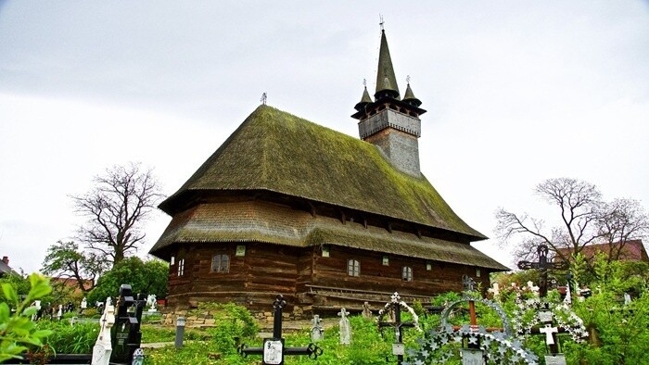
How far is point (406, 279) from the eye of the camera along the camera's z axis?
21.7 metres

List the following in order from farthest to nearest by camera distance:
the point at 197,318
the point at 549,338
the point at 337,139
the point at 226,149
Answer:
1. the point at 337,139
2. the point at 226,149
3. the point at 197,318
4. the point at 549,338

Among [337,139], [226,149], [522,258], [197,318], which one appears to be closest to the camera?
[197,318]

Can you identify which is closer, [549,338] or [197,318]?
[549,338]

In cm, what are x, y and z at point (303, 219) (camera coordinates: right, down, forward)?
(-90, 158, 1900)

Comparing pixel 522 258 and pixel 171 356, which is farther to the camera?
pixel 522 258

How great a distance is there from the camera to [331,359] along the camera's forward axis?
25.6 ft

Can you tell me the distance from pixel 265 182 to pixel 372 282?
6.82m

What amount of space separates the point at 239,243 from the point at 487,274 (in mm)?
16196

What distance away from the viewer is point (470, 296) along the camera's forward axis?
6285 millimetres

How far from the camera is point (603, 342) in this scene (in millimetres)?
6117

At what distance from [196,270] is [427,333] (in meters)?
13.0

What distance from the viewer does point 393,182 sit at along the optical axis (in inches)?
1018

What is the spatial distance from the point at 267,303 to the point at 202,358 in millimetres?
8231

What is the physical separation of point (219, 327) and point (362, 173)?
51.5 feet

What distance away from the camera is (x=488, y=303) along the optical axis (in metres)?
5.85

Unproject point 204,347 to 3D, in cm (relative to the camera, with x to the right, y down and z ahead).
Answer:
(-282, 389, 1033)

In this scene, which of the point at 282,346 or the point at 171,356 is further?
the point at 171,356

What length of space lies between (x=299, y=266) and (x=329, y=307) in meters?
2.30

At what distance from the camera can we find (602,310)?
609 cm

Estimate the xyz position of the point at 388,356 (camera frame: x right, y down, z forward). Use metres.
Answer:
(1.10, 3.01, 7.62)

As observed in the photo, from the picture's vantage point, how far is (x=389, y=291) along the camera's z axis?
20.7m

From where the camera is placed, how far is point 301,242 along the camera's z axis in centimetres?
1811
